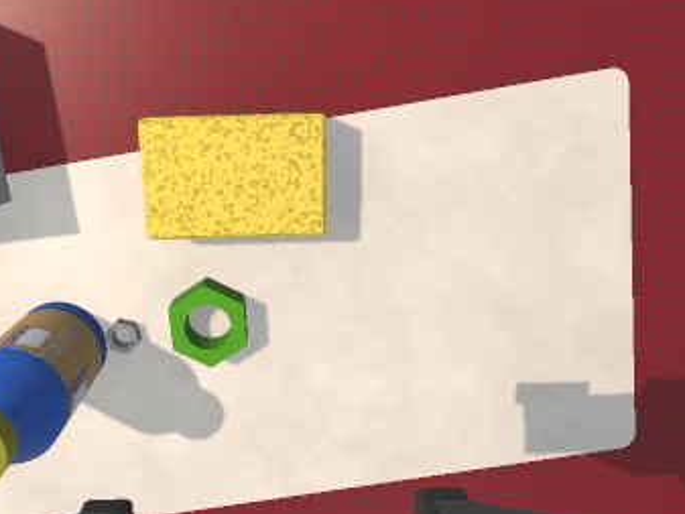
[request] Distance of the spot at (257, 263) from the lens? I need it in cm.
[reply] 39.8 cm
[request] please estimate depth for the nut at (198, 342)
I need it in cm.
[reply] 39.1 cm
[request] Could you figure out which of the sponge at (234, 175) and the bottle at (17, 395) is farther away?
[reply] the sponge
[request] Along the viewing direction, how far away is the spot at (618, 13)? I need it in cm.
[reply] 39.0 cm
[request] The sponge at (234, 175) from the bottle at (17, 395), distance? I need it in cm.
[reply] 13.8 cm
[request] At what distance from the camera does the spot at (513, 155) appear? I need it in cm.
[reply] 39.8 cm
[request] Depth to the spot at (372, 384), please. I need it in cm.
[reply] 41.7 cm
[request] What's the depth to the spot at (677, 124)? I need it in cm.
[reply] 40.4 cm
